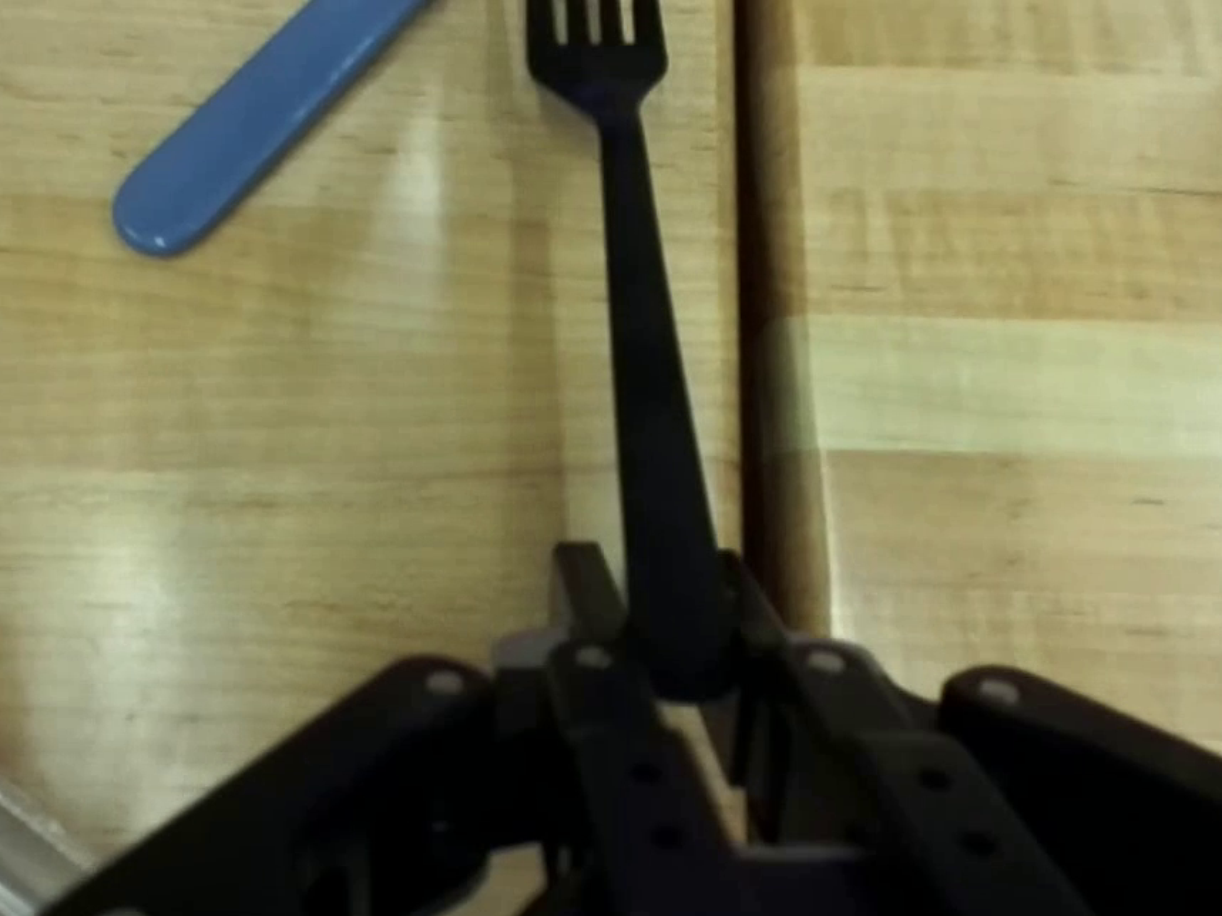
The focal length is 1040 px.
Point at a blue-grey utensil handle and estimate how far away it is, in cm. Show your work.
Pixel: (217, 154)
Edge pixels: (232, 77), (295, 140)
Apparent size = sqrt((295 - 232)**2 + (140 - 77)**2) = 89 px
True size ~ 1.7 cm
Distance = focal length * true size / apparent size = 1040 * 1.7 / 89 = 19.9 cm
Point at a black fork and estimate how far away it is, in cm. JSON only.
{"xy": [603, 73], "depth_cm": 19.5}
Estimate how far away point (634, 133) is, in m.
0.19
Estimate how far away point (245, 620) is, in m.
0.19
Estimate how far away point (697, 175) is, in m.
0.20
